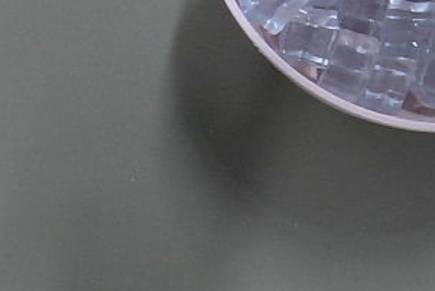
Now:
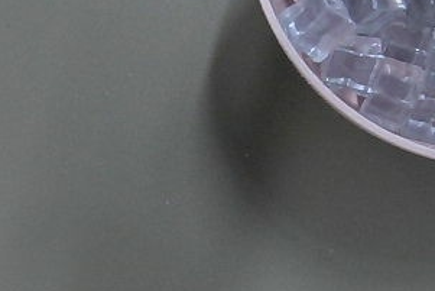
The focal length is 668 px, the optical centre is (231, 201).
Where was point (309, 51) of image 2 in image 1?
[265, 23]
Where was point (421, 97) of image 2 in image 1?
[376, 68]
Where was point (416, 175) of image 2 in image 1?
[380, 149]
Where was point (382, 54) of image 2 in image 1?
[338, 26]
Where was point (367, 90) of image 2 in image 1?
[324, 62]
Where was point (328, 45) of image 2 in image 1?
[284, 17]
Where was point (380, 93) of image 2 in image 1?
[336, 64]
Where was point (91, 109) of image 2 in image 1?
[56, 89]
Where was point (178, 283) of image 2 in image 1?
[145, 259]
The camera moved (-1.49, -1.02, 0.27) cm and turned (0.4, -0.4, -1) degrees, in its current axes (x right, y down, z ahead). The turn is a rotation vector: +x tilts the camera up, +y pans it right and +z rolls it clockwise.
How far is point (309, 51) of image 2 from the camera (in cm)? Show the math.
In image 1: (265, 23)
Lens distortion: small
Without the rotation = (265, 23) rotated by (-0.4, 0.4, 1) degrees = (273, 29)
Parallax in x = 273 - 309 = -36 px
Pixels from centre = 273 - 231 = 42 px
Depth = (focal length * move right - pixels from centre * move ahead) / parallax = (668 * (-1.49) - 42 * 0.27) / (-36) = (-995.32 - 11.34) / (-36) = -1006.66 / (-36) = 28.0 cm
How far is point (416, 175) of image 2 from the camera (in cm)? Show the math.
In image 1: (380, 149)
Lens distortion: small
Without the rotation = (380, 149) rotated by (-0.4, 0.4, 1) degrees = (386, 156)
Parallax in x = 386 - 416 = -30 px
Pixels from centre = 386 - 231 = 155 px
Depth = (focal length * move right - pixels from centre * move ahead) / parallax = (668 * (-1.49) - 155 * 0.27) / (-30) = (-995.32 - 41.85) / (-30) = -1037.17 / (-30) = 34.6 cm
